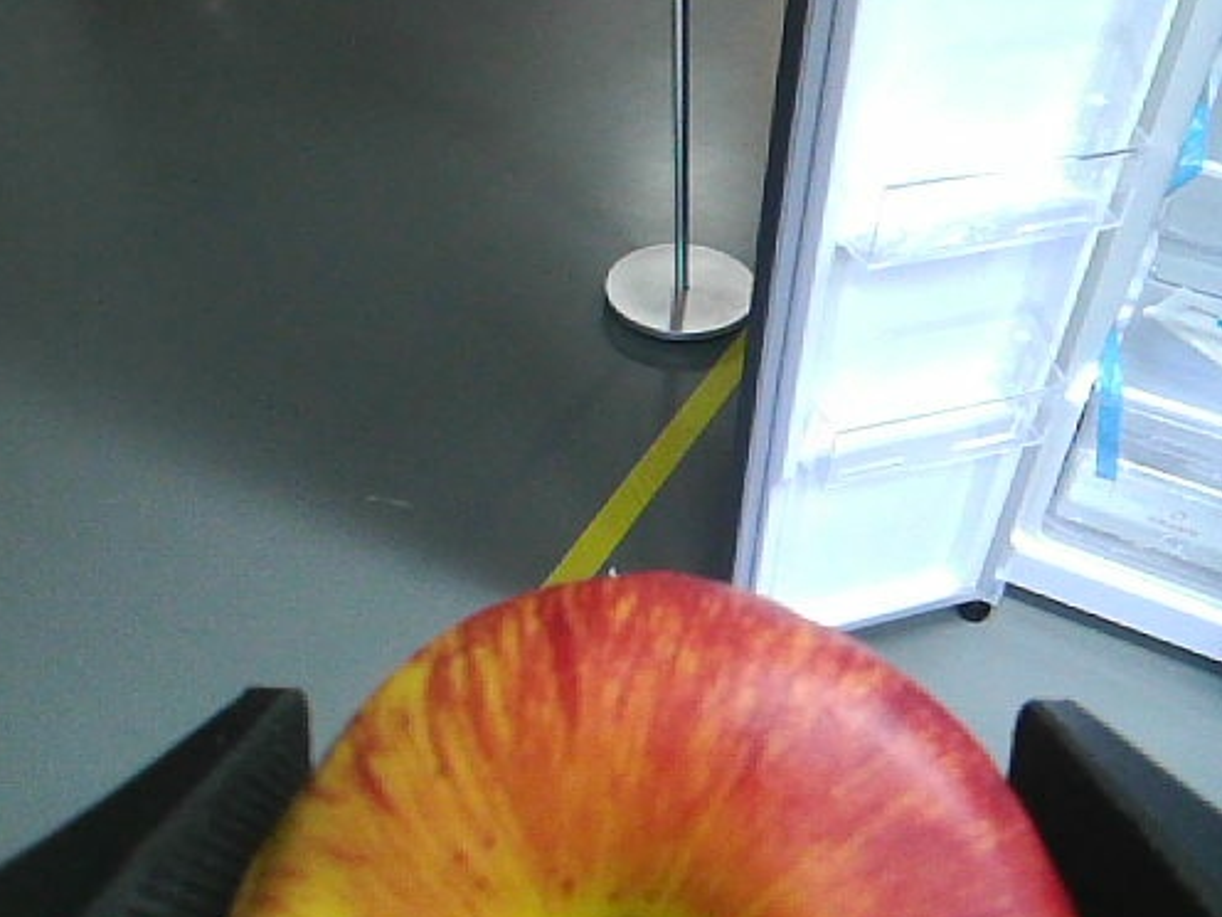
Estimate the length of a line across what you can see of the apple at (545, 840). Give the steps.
Actual span ≈ 5.9 cm
Edges: (269, 840), (1038, 840)
Apparent span = 1038 - 269 = 769 px
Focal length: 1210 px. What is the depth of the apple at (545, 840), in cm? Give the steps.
Depth = focal length · actual span / apparent span = 1210 · 5.9 / 769 = 9.3 cm
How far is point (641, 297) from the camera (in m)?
2.106
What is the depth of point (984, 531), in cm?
150.3
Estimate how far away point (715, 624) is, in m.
0.097
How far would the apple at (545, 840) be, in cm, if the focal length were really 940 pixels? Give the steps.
Depth = focal length · actual span / apparent span = 940 · 5.9 / 769 = 7.2 cm
